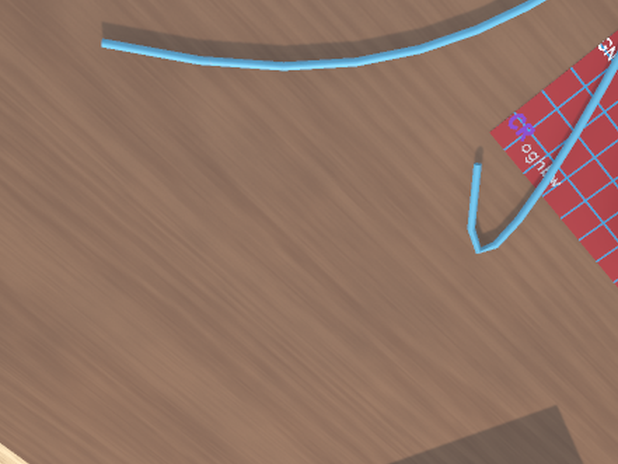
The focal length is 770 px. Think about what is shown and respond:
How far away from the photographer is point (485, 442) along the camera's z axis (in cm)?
37.6

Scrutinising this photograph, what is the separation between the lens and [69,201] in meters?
0.340

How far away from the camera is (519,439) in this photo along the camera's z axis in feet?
1.229

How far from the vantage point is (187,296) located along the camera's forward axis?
0.355 metres

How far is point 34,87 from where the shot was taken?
12.66 inches

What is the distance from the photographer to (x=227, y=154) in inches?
12.89

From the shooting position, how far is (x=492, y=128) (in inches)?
12.45
